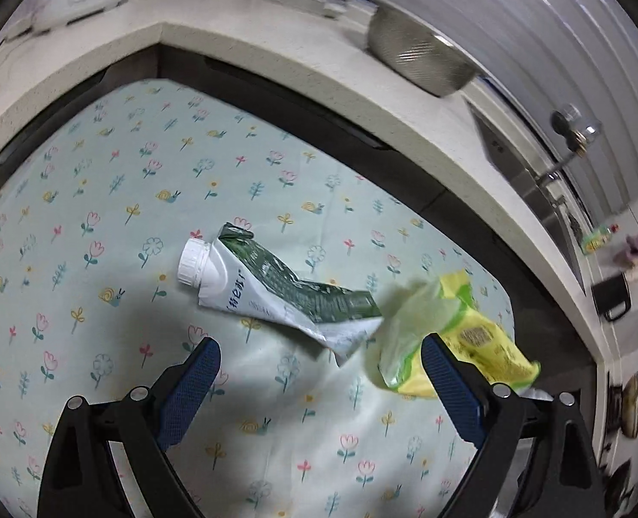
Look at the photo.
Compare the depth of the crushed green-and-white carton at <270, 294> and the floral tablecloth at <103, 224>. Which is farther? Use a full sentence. Of the crushed green-and-white carton at <270, 294> and the floral tablecloth at <103, 224>, the one sitting further away is the floral tablecloth.
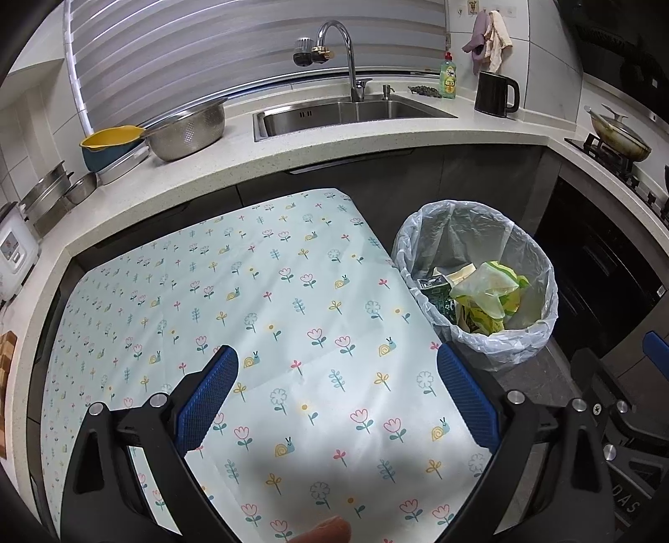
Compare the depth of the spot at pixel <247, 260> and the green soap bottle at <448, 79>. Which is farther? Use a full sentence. Of the spot at pixel <247, 260> and the green soap bottle at <448, 79>, the one sitting further away is the green soap bottle at <448, 79>.
